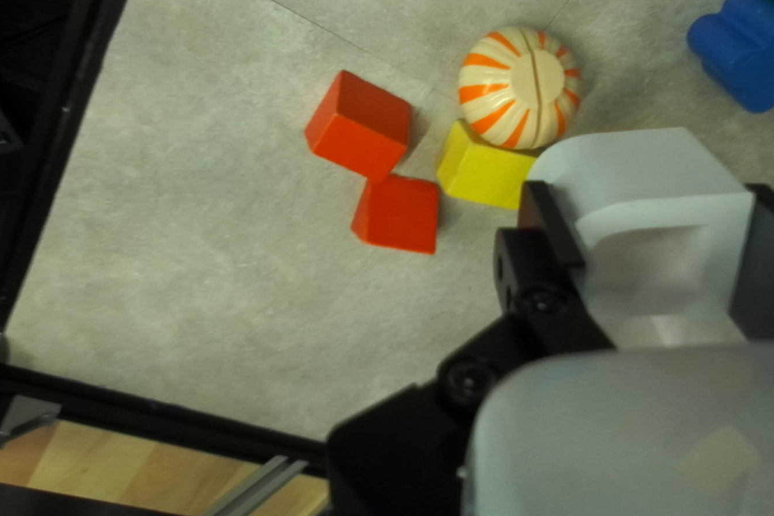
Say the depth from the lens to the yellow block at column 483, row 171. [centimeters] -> ~30.1 cm
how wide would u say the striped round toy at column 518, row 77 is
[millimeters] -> ~52 mm
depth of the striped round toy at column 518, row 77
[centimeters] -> ~26.3 cm
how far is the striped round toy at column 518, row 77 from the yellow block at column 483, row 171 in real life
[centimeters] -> ~5.4 cm
